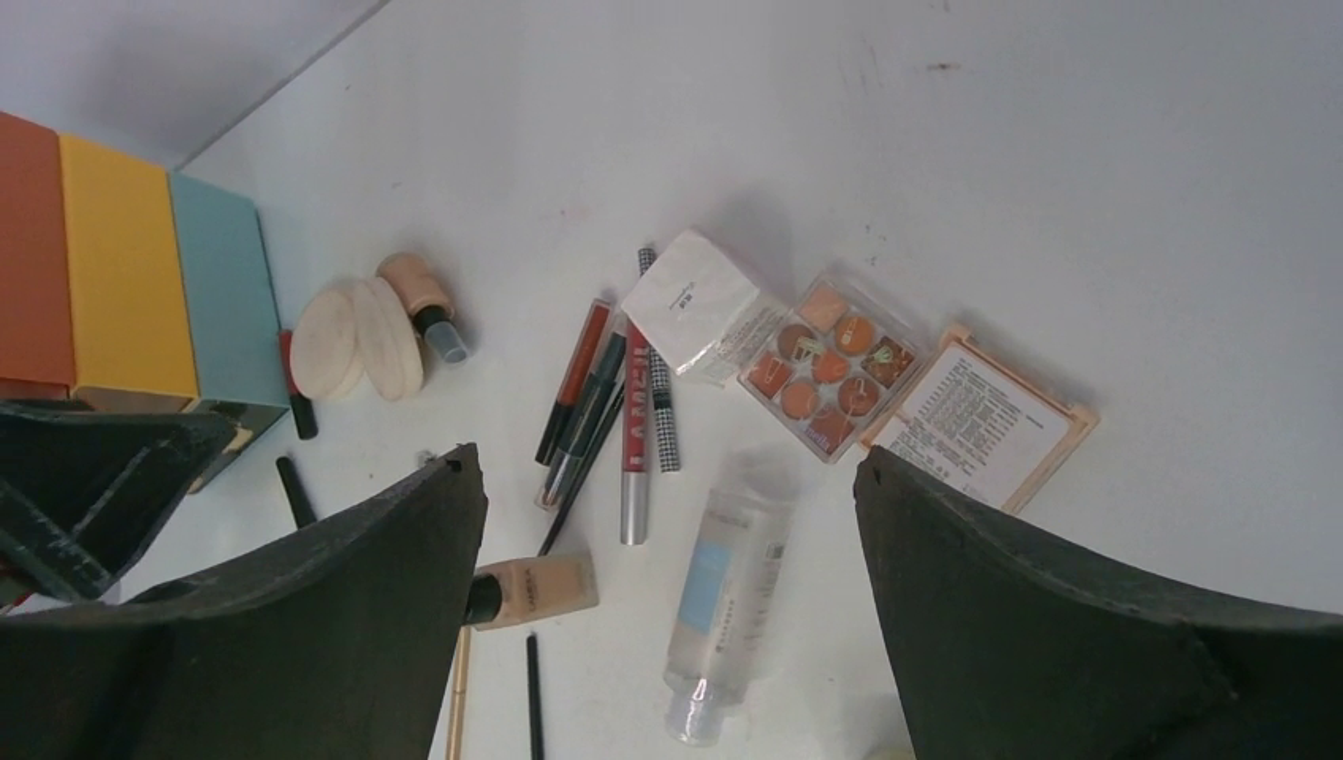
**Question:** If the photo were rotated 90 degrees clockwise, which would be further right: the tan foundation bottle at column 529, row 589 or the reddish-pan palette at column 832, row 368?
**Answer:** The reddish-pan palette

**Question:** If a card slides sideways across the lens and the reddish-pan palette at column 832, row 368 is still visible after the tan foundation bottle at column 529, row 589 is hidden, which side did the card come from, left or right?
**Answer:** Left

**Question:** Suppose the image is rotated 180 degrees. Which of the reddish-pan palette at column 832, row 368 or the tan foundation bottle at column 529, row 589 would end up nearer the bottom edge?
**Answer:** The reddish-pan palette

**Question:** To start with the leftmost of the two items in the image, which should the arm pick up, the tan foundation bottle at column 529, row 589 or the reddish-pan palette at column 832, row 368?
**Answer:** The tan foundation bottle

